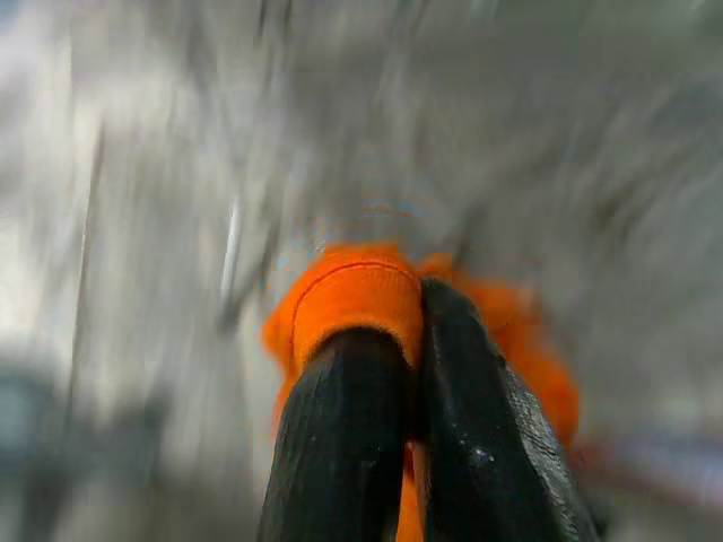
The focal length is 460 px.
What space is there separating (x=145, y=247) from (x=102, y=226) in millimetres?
111

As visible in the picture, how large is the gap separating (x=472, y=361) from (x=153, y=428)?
890 mm

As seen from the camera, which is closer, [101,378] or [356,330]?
[356,330]

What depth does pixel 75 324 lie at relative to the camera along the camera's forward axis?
0.880 metres

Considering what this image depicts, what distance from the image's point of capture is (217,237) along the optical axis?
96.3 centimetres

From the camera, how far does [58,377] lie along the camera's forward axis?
0.840 meters

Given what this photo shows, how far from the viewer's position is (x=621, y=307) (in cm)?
93.4

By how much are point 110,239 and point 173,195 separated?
0.519 ft

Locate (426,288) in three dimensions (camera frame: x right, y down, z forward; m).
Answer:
(0.011, 0.003, 0.081)

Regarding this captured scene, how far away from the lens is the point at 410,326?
70mm

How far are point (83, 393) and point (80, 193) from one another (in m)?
0.441

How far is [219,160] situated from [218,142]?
0.179 ft

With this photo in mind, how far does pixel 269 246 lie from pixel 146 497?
50.8 centimetres

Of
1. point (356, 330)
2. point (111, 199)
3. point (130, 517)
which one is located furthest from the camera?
point (111, 199)

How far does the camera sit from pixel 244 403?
838 millimetres

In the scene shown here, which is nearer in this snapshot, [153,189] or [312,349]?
[312,349]

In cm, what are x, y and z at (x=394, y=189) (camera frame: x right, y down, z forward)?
(6.4, -19.0, 102.9)

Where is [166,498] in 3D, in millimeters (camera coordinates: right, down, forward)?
(-349, 392, 799)

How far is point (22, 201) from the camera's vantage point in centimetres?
98.4

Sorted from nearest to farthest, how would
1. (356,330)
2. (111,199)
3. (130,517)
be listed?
1. (356,330)
2. (130,517)
3. (111,199)

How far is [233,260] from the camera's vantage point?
927mm

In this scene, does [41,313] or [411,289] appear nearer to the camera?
[411,289]

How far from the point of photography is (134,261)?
0.935 m
